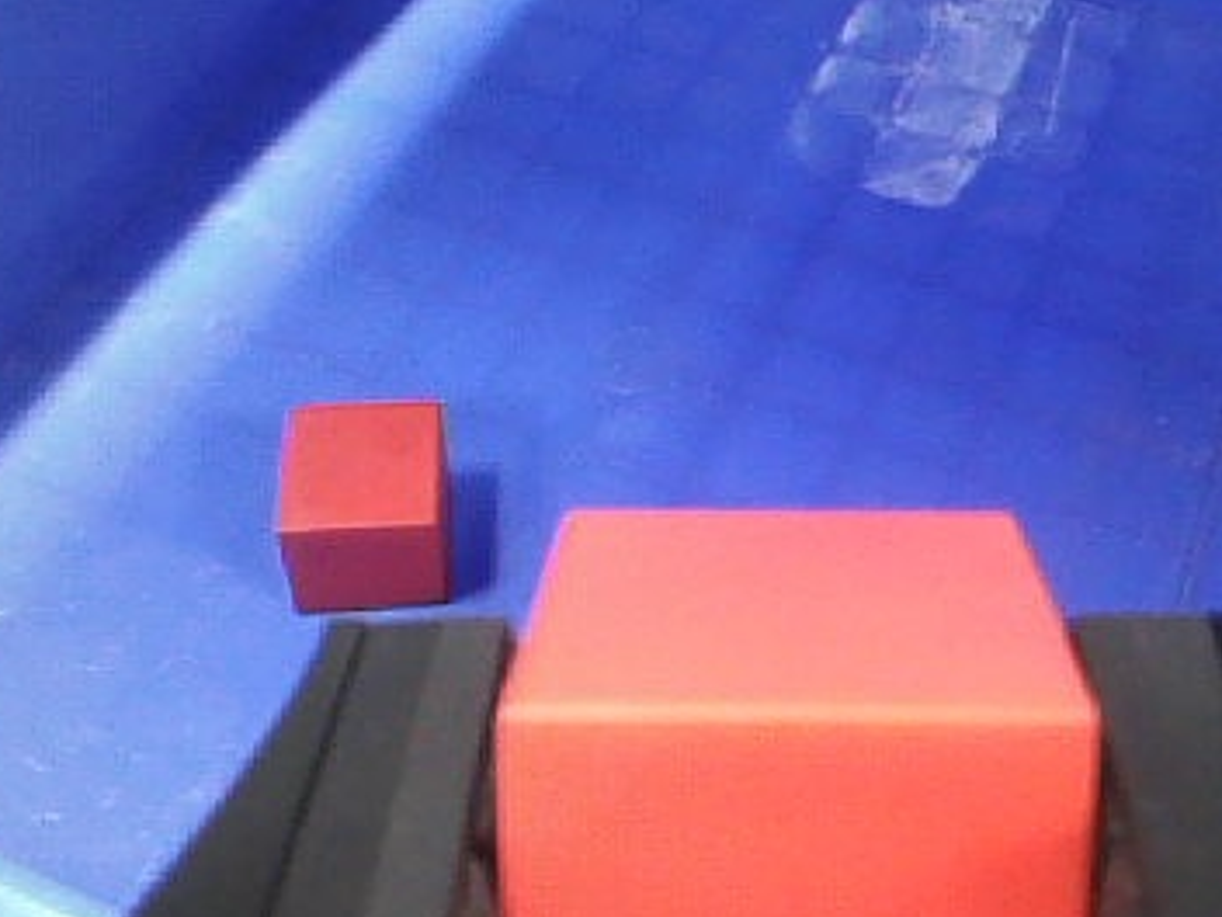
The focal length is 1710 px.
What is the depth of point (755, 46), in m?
0.57
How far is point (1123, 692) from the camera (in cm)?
10.1
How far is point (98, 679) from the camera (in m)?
0.39
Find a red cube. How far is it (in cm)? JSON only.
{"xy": [359, 463], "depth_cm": 39.2}
